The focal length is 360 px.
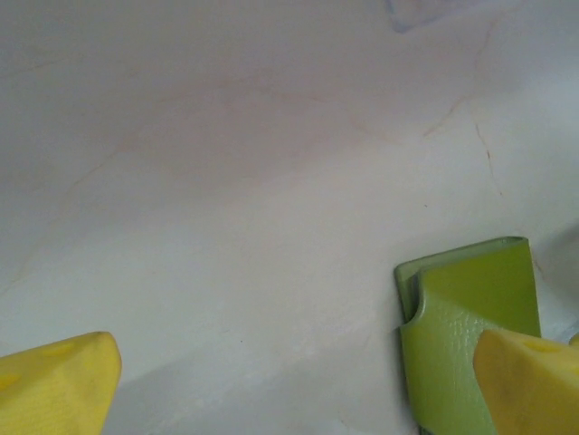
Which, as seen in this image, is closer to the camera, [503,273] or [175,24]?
[175,24]

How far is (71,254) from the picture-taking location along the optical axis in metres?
0.143

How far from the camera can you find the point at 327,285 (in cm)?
17.4

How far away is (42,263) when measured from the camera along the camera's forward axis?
0.140m

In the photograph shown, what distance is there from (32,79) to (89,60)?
0.023m

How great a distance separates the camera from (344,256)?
0.578ft

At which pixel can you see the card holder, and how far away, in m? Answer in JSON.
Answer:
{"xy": [470, 300], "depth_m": 0.179}

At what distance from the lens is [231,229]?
16.1 centimetres

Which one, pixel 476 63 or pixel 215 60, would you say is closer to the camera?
pixel 215 60

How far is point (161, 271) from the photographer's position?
15.3cm

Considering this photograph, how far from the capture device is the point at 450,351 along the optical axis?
0.578 feet

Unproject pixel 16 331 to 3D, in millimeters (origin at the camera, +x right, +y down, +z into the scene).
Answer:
(-107, 45, 138)

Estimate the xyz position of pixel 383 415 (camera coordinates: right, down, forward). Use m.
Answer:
(0.048, 0.103, 0.183)

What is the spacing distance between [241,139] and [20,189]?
9.0cm

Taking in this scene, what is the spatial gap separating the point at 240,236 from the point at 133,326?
0.192ft

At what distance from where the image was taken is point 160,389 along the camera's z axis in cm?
15.2

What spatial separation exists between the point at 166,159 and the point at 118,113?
0.026 meters
